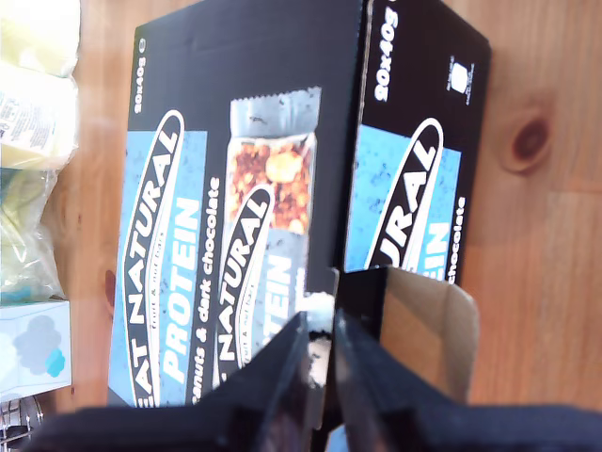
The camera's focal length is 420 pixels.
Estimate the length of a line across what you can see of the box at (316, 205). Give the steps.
Actual size: about 14.8 cm
Edges: (123, 191), (449, 215)
Apparent size = sqrt((449 - 123)^2 + (215 - 191)^2) = 327 px
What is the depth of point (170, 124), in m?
0.178
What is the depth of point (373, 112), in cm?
12.1
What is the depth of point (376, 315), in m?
0.133
